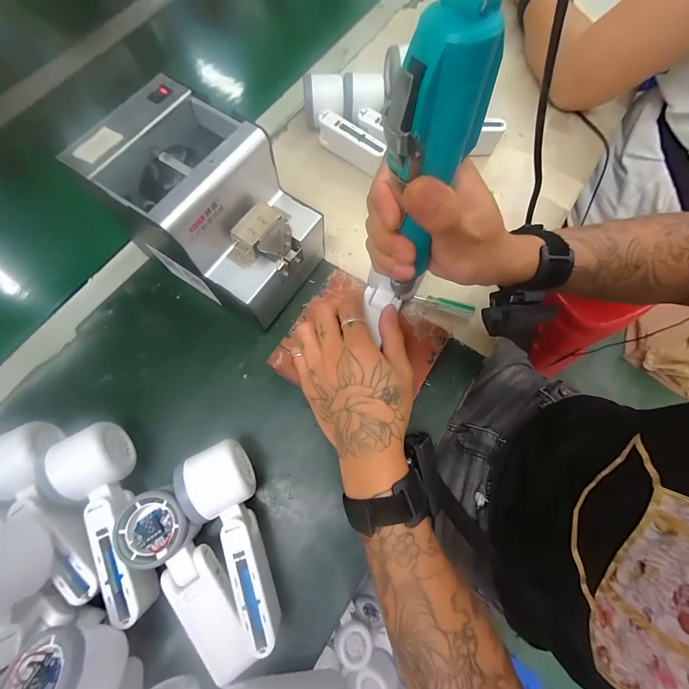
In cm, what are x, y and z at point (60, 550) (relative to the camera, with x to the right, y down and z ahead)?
(-23.7, 17.2, 26.4)

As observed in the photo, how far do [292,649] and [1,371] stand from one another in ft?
1.338

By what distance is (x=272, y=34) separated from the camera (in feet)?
4.034

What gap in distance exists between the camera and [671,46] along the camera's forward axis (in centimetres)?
38.7

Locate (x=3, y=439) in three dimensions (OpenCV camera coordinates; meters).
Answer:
(-0.312, 0.087, 0.289)

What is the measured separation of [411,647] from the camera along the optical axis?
22.7 centimetres

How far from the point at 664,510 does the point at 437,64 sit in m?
0.303

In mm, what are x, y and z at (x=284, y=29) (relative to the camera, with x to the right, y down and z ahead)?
(-233, -1222, 1227)

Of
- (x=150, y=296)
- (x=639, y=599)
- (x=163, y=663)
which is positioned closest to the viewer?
(x=639, y=599)

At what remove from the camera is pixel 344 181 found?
0.439 meters

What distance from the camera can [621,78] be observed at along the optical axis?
425 millimetres

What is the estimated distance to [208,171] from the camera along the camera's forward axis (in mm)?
256

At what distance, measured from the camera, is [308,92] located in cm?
40.8

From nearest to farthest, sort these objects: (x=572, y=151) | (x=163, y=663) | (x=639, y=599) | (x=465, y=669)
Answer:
(x=639, y=599)
(x=465, y=669)
(x=163, y=663)
(x=572, y=151)

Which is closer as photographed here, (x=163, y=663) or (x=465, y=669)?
(x=465, y=669)

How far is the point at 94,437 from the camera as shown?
0.288 meters

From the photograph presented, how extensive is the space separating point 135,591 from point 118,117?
39.6 centimetres

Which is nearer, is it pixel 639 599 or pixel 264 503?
pixel 639 599

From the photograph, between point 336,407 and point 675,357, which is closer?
point 336,407

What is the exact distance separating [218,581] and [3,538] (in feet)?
0.539

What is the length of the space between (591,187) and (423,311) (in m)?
0.399

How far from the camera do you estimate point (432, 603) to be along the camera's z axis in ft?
0.753

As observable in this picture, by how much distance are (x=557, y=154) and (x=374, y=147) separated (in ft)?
0.892
